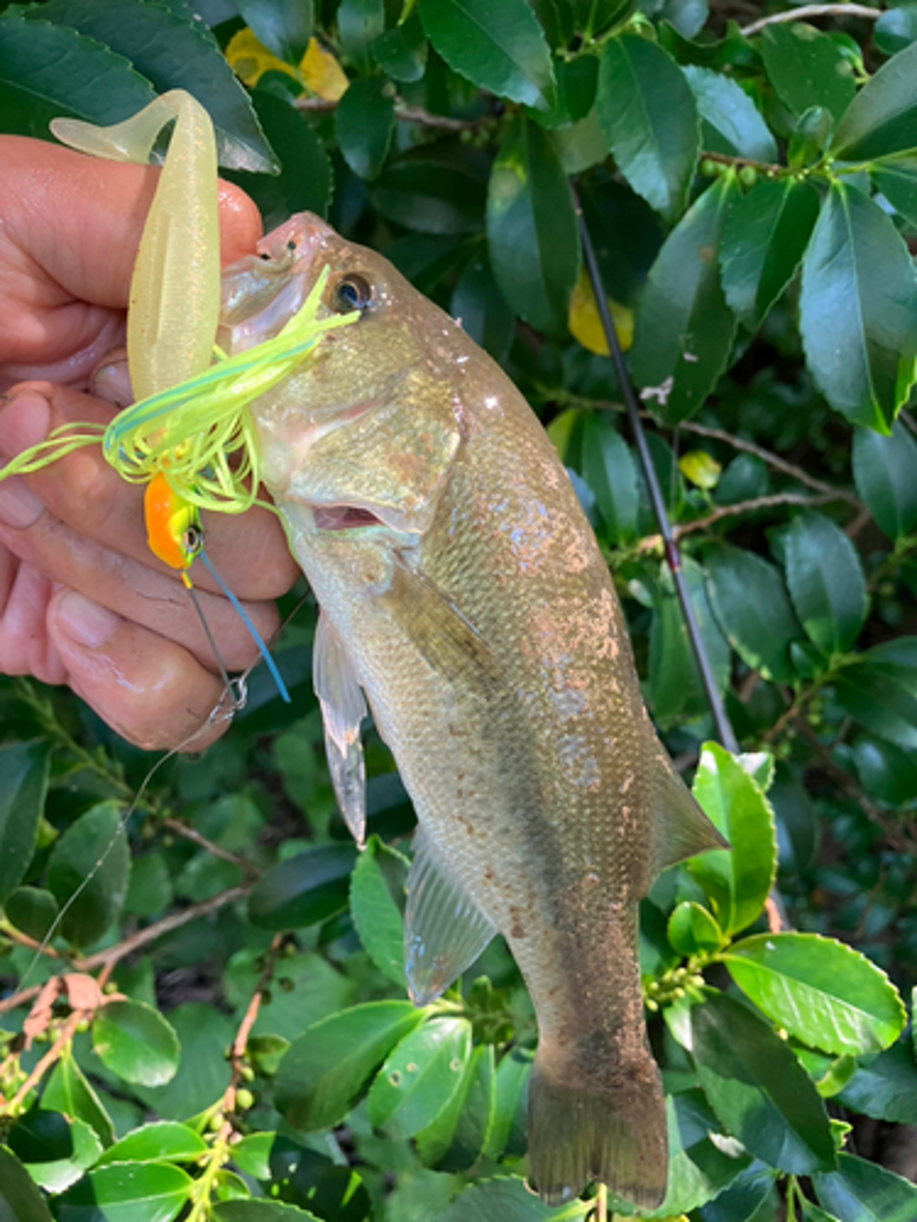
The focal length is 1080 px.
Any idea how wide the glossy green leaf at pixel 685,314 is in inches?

1.2

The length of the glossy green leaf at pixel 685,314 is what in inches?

3.0

